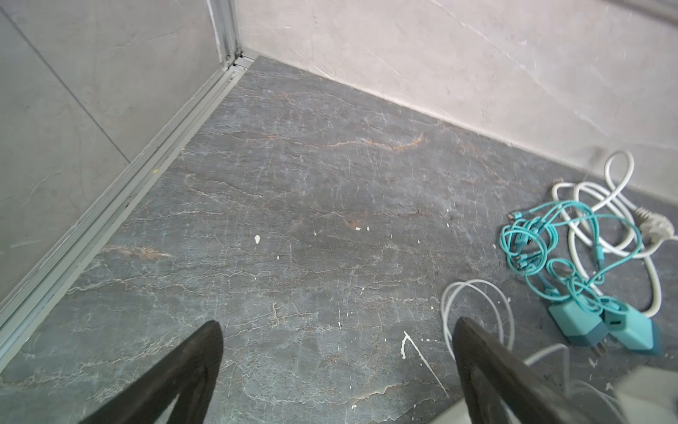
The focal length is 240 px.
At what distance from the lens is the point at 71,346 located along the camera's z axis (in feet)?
0.706

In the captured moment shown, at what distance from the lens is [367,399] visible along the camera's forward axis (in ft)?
0.769

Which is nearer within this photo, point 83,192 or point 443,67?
point 83,192

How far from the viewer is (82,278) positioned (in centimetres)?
24.1

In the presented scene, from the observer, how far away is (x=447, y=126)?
1.502 ft

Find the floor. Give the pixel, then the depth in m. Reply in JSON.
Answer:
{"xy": [293, 220], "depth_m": 0.310}

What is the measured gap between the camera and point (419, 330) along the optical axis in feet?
0.897

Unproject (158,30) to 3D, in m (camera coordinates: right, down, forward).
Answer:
(-0.260, -0.227, 0.339)

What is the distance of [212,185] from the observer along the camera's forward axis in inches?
12.36

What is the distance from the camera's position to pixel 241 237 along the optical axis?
0.288 m

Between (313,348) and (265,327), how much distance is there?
2.13 inches

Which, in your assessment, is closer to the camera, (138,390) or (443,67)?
(138,390)

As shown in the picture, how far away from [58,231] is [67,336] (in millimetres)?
148

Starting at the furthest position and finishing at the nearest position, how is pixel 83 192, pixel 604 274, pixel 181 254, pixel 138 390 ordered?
1. pixel 604 274
2. pixel 83 192
3. pixel 181 254
4. pixel 138 390

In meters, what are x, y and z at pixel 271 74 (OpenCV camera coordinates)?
(-0.127, -0.221, 0.443)

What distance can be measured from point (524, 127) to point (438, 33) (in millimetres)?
250

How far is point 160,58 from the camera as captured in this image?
355 mm

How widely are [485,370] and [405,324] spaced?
0.722 feet
